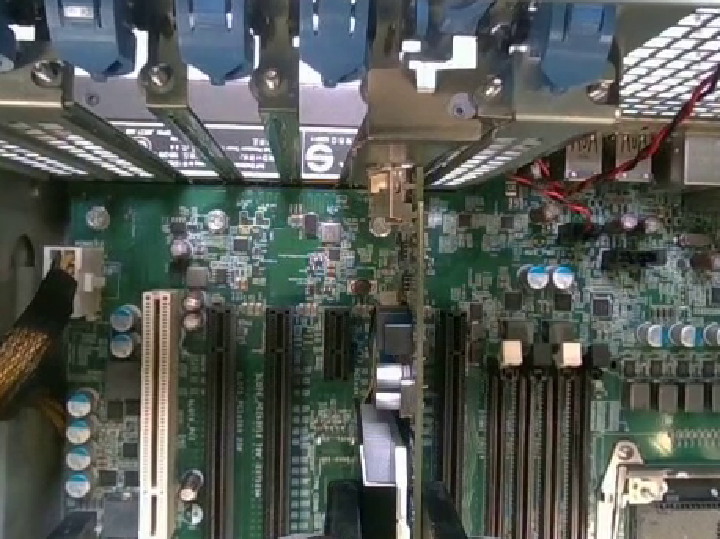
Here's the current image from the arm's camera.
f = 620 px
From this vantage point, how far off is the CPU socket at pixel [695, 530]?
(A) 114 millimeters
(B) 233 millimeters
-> B
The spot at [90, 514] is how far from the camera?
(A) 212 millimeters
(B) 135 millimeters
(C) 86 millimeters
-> A
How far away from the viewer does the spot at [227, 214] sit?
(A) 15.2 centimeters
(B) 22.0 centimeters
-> B
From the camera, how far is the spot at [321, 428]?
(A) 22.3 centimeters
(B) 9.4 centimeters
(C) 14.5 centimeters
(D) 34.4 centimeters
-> A
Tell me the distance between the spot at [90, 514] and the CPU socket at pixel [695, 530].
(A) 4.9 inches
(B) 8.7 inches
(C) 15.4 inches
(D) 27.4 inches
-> B
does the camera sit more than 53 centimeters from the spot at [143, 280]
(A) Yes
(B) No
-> B
